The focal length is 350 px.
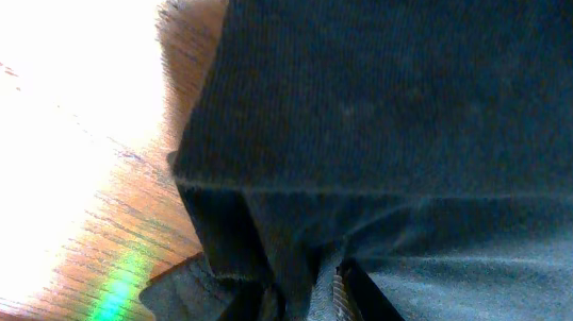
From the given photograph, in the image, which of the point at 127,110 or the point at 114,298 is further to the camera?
the point at 114,298

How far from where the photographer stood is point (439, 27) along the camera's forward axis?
5.3 cm

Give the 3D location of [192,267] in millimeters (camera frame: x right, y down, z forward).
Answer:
(-25, 29, 95)

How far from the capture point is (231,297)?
100 millimetres

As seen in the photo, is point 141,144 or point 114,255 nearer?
point 141,144

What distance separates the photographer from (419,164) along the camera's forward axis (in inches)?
2.61

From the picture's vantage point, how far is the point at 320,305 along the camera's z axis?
10.3cm

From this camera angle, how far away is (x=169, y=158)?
2.82 inches

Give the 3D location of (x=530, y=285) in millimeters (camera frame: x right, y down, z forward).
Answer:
(72, 37, 98)

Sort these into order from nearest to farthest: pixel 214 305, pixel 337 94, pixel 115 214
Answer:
pixel 337 94, pixel 115 214, pixel 214 305

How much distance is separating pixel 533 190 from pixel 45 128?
3.85 inches

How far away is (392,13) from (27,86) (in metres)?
0.06

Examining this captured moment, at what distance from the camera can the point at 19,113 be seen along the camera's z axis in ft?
0.21

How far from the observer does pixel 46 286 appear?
4.10 inches

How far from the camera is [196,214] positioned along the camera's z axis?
77mm

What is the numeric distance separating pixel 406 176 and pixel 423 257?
3.0cm

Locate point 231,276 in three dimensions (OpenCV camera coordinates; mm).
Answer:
(-14, 29, 89)

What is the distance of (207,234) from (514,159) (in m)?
0.07

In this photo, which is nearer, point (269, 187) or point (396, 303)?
point (269, 187)

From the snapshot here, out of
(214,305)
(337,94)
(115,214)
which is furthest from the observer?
(214,305)

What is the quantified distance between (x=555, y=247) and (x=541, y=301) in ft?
0.10

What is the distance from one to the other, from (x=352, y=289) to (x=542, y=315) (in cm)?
8.4

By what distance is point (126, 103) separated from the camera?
6.3 cm
